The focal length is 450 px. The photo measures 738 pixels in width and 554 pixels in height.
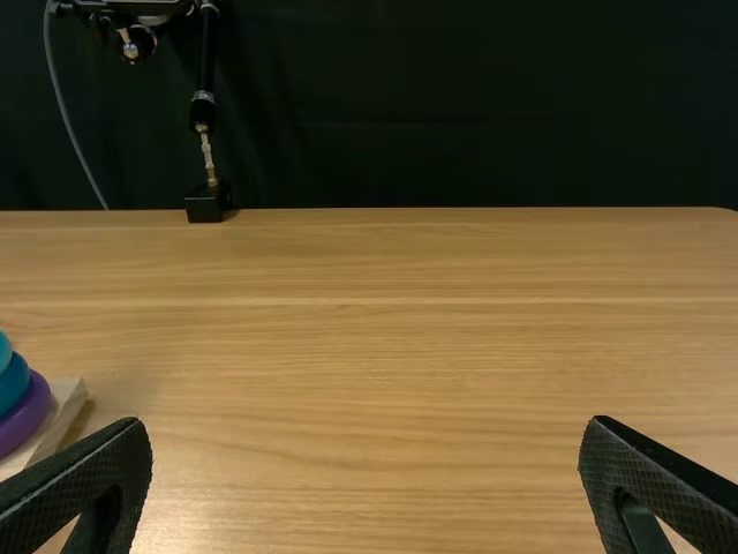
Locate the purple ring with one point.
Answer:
(29, 417)

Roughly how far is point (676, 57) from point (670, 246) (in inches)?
11.44

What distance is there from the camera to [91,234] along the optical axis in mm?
567

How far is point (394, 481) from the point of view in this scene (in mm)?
258

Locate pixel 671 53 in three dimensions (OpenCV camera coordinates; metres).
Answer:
(0.419, -0.305, 0.598)

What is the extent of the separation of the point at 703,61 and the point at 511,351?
552 mm

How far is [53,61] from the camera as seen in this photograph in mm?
638

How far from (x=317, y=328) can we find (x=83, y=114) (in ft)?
1.851

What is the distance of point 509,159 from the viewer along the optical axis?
68.3 centimetres

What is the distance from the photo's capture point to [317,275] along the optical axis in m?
0.465

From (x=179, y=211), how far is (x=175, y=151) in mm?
132

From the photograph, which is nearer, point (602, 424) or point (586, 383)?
point (602, 424)

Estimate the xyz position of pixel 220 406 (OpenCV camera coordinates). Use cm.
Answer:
(-9.8, 8.9, 31.2)

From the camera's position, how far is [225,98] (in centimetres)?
66.1

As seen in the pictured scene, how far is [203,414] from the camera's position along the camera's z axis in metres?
0.306

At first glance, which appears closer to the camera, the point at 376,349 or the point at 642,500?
the point at 642,500

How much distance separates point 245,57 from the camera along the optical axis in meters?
0.632

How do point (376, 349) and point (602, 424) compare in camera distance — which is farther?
point (376, 349)
